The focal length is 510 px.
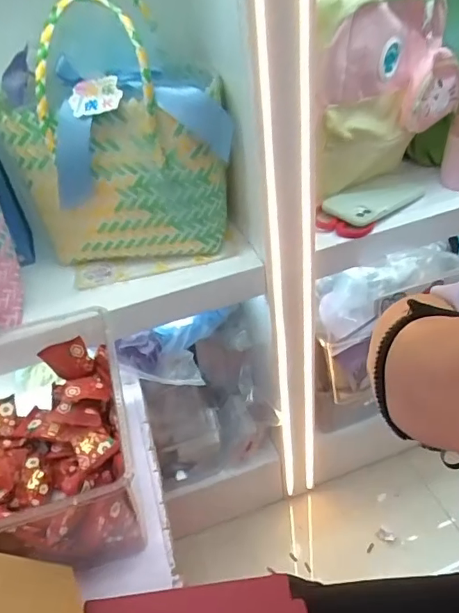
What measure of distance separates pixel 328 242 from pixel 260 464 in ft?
1.59

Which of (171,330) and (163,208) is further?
(171,330)

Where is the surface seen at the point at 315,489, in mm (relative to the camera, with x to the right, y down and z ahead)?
(185, 395, 1069)

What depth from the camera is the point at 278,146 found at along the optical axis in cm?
62.9

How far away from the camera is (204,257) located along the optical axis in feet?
2.32

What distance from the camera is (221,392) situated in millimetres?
992

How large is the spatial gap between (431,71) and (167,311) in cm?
44.7

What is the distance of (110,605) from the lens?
43.2 centimetres

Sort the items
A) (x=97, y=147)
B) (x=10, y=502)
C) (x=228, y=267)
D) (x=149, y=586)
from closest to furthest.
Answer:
1. (x=149, y=586)
2. (x=10, y=502)
3. (x=97, y=147)
4. (x=228, y=267)

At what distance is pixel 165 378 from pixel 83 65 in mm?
400

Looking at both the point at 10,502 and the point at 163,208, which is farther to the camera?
the point at 163,208

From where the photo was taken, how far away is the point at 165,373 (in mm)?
743

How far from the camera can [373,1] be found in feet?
1.95

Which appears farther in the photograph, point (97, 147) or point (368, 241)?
point (368, 241)

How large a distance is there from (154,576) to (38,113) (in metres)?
0.51

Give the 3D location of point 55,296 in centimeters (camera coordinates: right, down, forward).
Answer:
(-22.7, -1.1, 68.0)

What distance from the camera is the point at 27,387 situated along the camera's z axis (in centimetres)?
73.3

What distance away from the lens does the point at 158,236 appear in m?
0.68

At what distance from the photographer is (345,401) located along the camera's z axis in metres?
0.86

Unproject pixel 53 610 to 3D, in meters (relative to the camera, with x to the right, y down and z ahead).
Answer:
(-0.140, 0.241, 0.391)

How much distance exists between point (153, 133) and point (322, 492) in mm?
805

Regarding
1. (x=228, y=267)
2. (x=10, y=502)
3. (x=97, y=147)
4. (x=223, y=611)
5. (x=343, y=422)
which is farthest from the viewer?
(x=343, y=422)

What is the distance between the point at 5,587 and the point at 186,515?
0.67 meters
